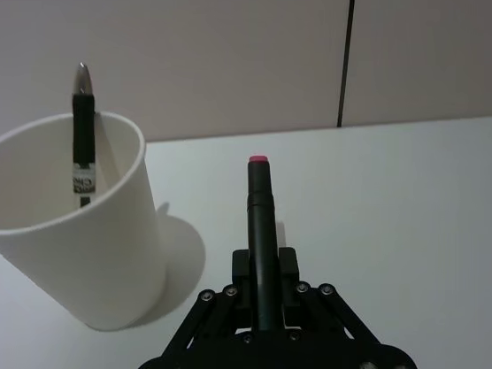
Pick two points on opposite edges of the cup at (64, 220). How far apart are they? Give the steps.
Physical size: about 12.1 cm
Opposite edges: (48, 117), (81, 320)
Size in pixels = sqrt((81 - 48)^2 + (320 - 117)^2) = 206 px
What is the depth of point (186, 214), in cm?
29.4
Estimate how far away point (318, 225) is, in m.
0.28
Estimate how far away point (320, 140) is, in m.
0.36
